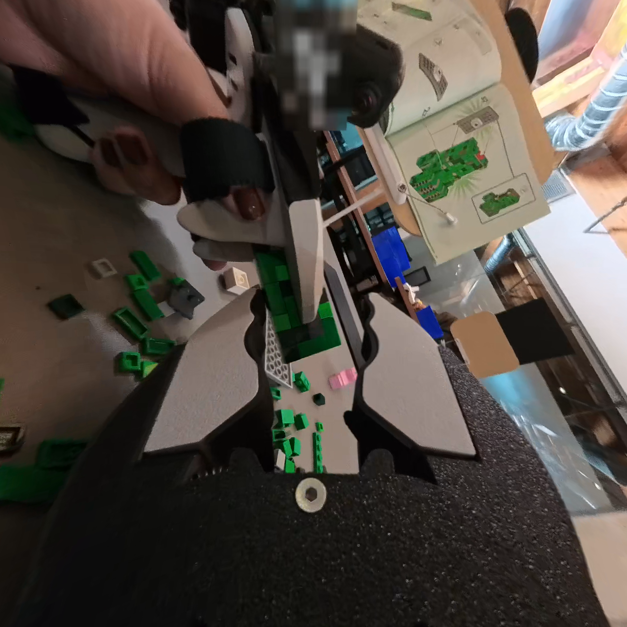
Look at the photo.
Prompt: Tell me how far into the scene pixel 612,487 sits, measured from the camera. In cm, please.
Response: The depth of pixel 612,487 is 271 cm.

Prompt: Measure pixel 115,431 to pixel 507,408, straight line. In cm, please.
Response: Taking depth into account, pixel 115,431 and pixel 507,408 are 404 cm apart.

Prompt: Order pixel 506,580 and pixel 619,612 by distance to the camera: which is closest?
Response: Between pixel 506,580 and pixel 619,612, the lens is nearest to pixel 506,580.

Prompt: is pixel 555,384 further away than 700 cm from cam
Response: Nope.

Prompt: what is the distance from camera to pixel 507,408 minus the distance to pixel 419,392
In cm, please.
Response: The depth of pixel 507,408 exceeds that of pixel 419,392 by 307 cm.

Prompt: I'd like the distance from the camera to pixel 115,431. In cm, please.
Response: Relative to the camera, pixel 115,431 sits at a depth of 6 cm.

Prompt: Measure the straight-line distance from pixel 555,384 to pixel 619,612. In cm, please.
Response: Pixel 619,612 lies at a distance from pixel 555,384 of about 214 cm.

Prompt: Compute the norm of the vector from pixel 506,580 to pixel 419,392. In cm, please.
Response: Measured in 3D, the distance from pixel 506,580 to pixel 419,392 is 4 cm.

